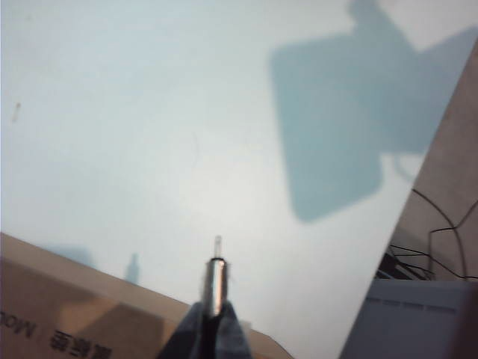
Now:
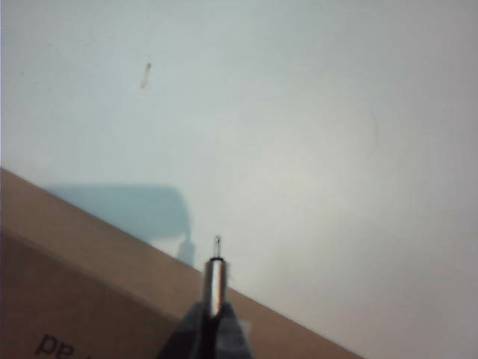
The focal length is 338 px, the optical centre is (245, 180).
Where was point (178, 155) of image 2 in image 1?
[44, 170]
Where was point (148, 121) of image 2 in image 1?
[18, 145]
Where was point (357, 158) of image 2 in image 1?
[183, 166]
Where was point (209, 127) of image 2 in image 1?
[69, 148]
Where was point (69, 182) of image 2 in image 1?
out of view
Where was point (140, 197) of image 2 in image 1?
[12, 202]
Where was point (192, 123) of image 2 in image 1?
[55, 145]
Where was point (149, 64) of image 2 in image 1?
[19, 104]
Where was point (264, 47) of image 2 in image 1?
[111, 91]
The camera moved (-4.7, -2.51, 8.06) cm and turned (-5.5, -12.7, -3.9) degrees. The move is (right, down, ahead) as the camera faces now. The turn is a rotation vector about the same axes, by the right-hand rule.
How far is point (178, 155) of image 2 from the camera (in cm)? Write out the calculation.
Same point in image 1: (44, 170)
Lens distortion: small
Without the rotation = (44, 170) rotated by (5.5, 12.7, 3.9) degrees = (136, 130)
Parallax in x = 136 - 178 = -42 px
Pixels from centre = 136 - 245 = -109 px
Depth = (focal length * move right - pixels from centre * move ahead) / parallax = (338 * (-4.7) - (-109) * 8.06) / (-42) = (-1588.6 - (-878.54)) / (-42) = -710.06 / (-42) = 16.9 cm
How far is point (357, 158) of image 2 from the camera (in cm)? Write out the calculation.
Same point in image 1: (183, 166)
Lens distortion: small
Without the rotation = (183, 166) rotated by (5.5, 12.7, 3.9) degrees = (261, 132)
Parallax in x = 261 - 357 = -96 px
Pixels from centre = 261 - 245 = 16 px
Depth = (focal length * move right - pixels from centre * move ahead) / parallax = (338 * (-4.7) - 16 * 8.06) / (-96) = (-1588.6 - 128.96) / (-96) = -1717.56 / (-96) = 17.9 cm
